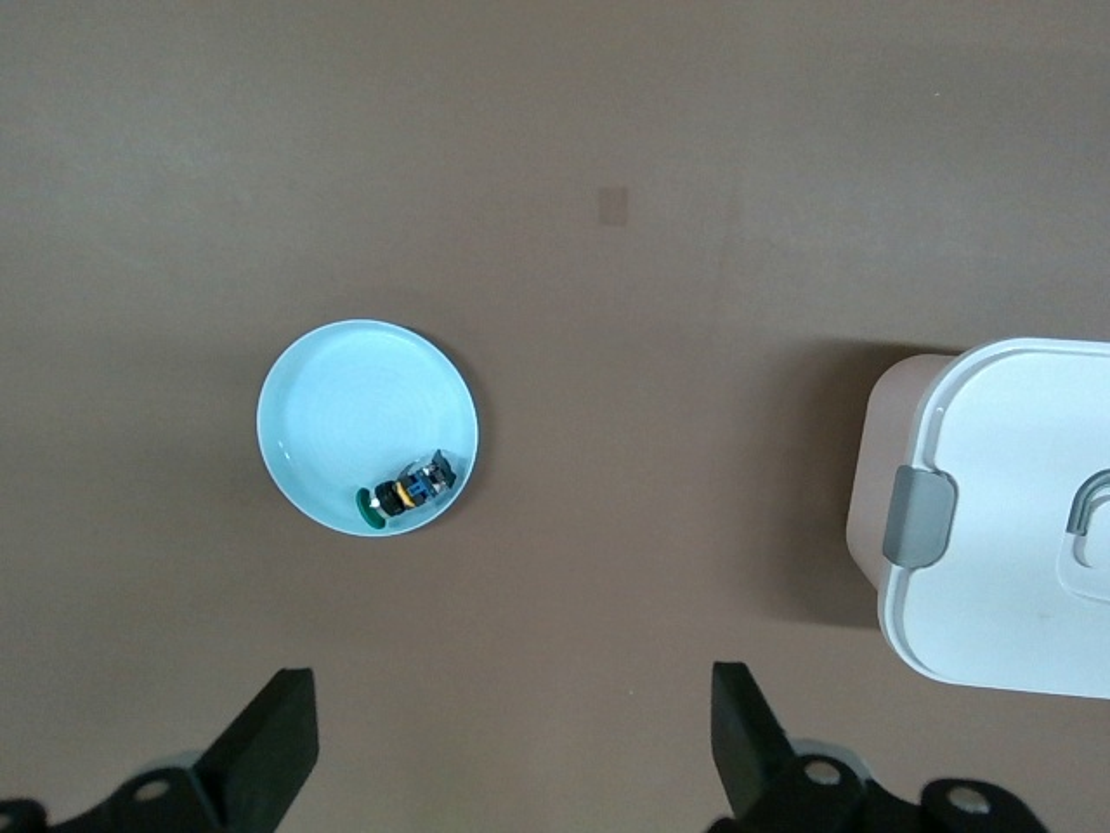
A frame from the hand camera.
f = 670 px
Q1. Judging by the image, how wide do you think the light blue plate is? Round it.
A1. 19 cm.

Q2. which of the white box and the light blue plate does the camera see from farther away
A2. The light blue plate.

